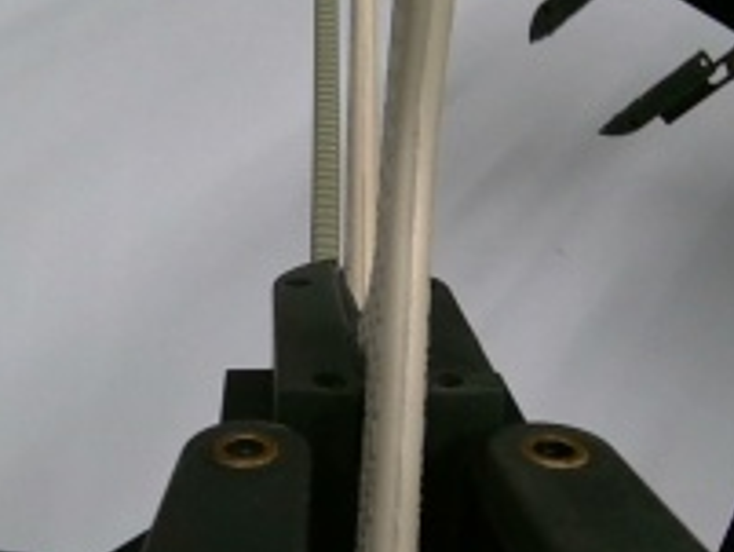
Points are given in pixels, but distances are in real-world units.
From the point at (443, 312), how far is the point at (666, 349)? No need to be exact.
approx. 300 mm

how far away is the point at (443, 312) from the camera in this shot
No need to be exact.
approx. 110 mm

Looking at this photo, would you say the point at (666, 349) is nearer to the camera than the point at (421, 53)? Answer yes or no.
no

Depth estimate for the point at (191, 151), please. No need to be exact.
approx. 357 mm

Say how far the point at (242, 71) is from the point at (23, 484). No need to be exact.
approx. 233 mm

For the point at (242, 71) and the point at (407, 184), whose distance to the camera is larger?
the point at (242, 71)

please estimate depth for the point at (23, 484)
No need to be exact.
approx. 248 mm

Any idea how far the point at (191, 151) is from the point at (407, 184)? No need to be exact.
approx. 294 mm

